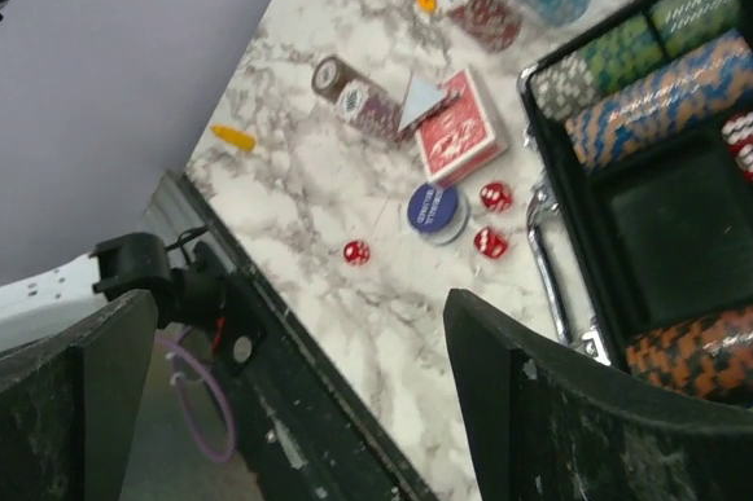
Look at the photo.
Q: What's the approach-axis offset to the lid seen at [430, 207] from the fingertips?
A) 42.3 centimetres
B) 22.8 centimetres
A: B
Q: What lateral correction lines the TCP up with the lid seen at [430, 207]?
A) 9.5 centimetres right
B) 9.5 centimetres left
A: A
